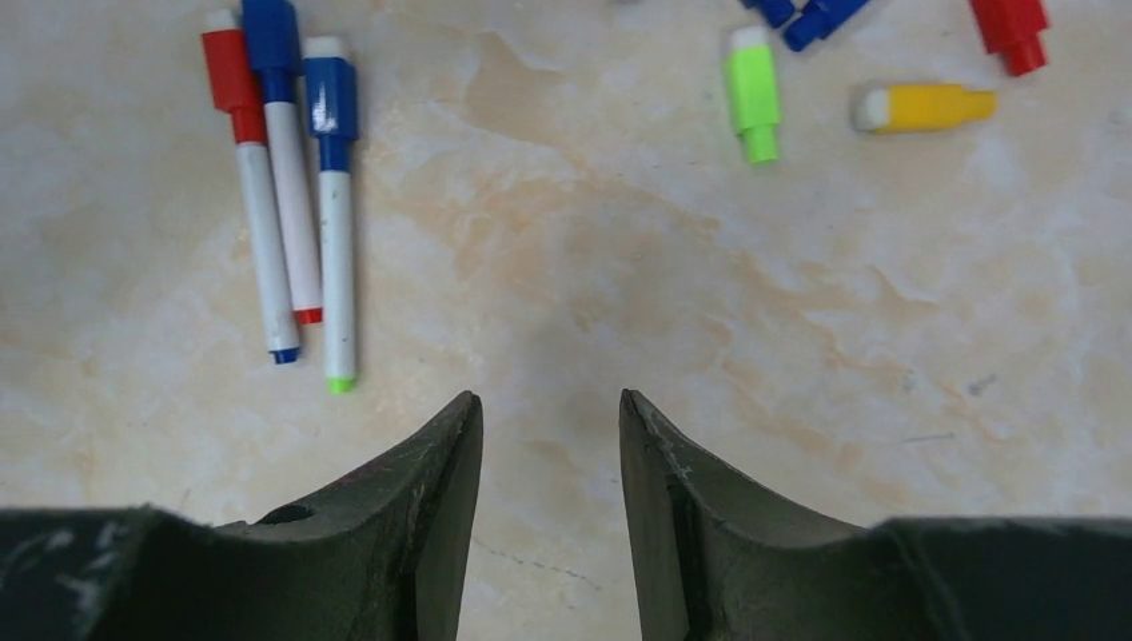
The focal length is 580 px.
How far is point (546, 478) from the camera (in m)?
0.20
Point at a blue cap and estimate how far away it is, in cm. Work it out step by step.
Location: (268, 43)
Edges: (249, 53), (299, 47)
Apparent size = √((299 − 249)² + (53 − 47)²) = 50 px
Physical size ≈ 1.5 cm
Distance = focal length × physical size / apparent size = 580 × 1.5 / 50 = 17.4 cm
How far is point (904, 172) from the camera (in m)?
0.19
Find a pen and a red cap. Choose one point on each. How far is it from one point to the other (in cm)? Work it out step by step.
Pen: at (331, 79), depth ≈ 18.0 cm
Red cap: at (226, 50), depth ≈ 17.8 cm
Offset in the image plane ≈ 3.3 cm
Depth offset = 18.0 − 17.8 = 0.2 cm
Total distance = √(offset in the image plane² + depth offset²) = √(3.3² + 0.2²) = 3.3 cm
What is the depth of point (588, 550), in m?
0.20
